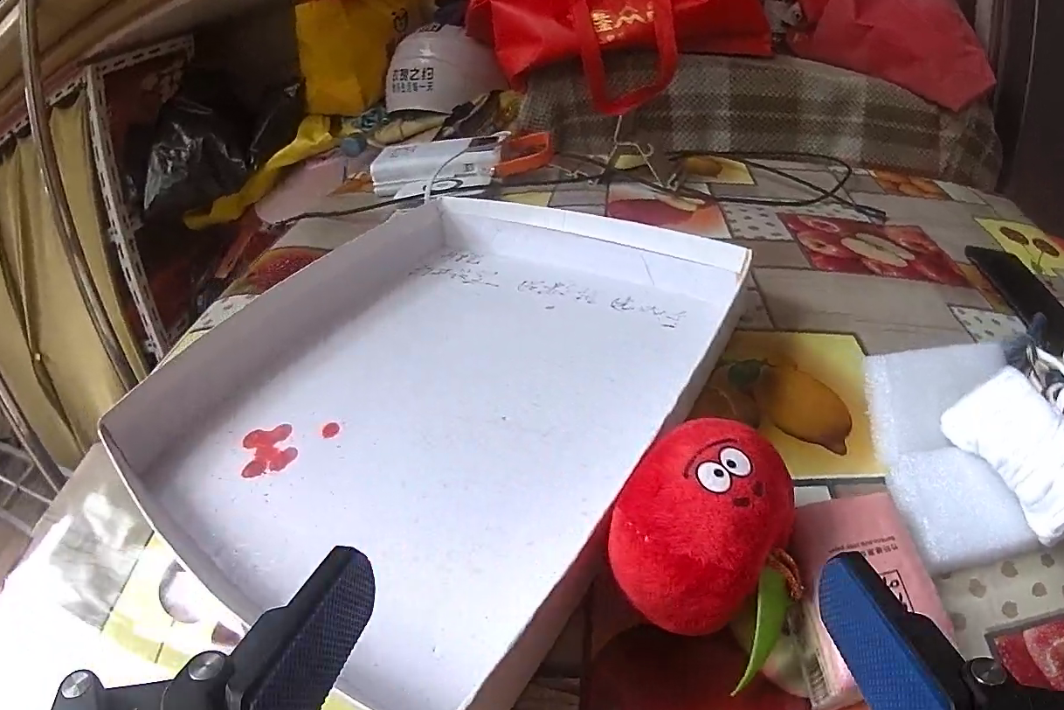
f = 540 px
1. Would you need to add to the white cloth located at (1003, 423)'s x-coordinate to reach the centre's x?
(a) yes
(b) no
b
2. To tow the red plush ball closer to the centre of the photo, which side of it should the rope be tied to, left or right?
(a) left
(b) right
a
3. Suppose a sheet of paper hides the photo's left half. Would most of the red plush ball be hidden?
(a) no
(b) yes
a
